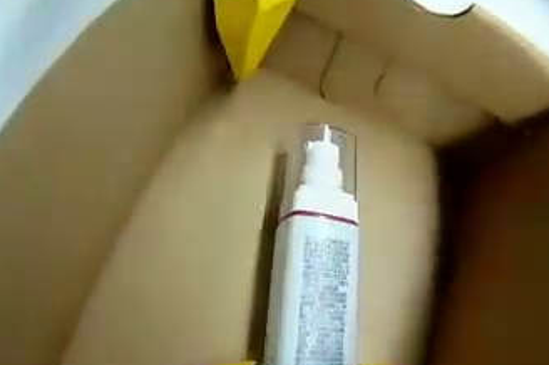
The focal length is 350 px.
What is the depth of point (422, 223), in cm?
16.6
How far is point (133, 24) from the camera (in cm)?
7.9
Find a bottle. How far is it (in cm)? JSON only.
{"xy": [312, 320], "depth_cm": 11.2}
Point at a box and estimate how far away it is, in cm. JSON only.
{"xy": [531, 277], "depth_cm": 11.1}
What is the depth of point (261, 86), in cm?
17.1
